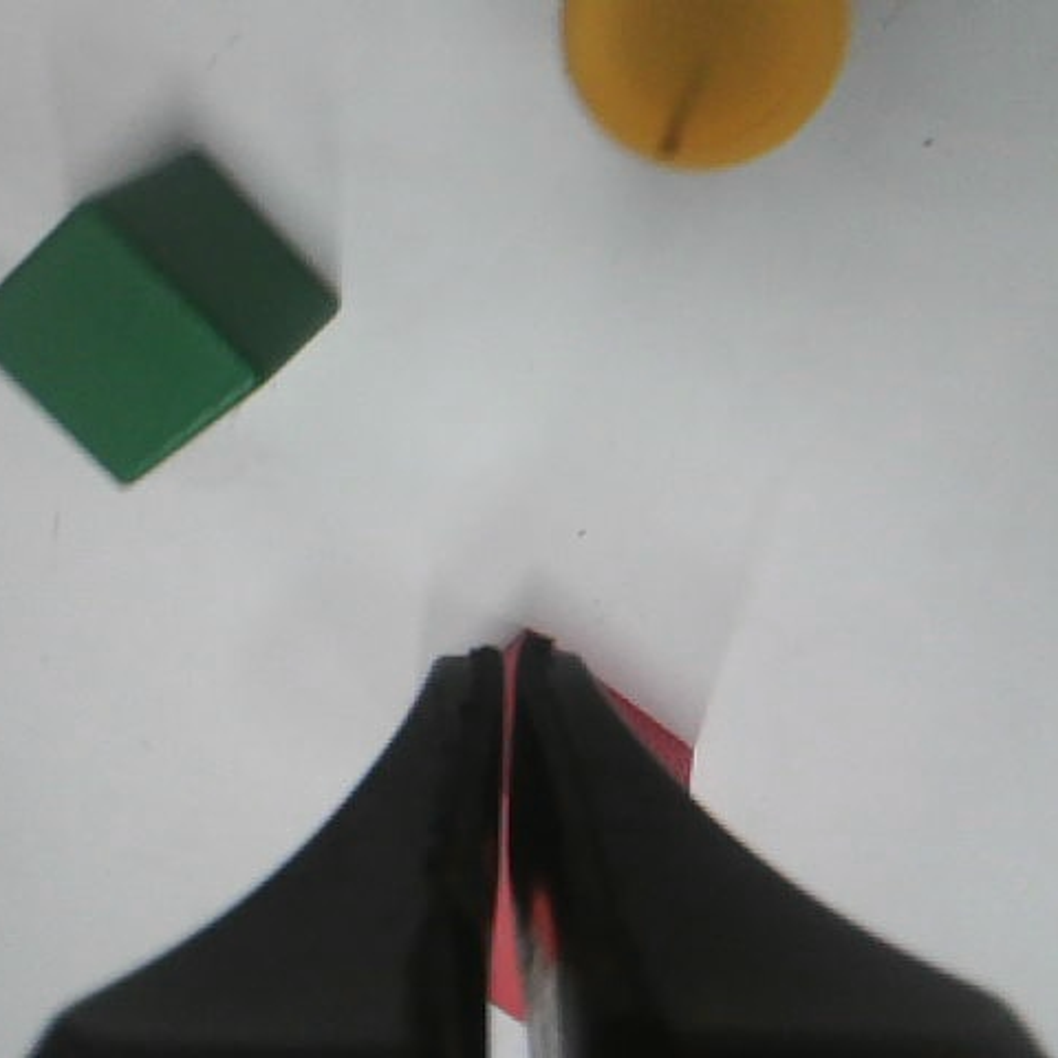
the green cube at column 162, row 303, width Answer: I'd estimate 61 millimeters.
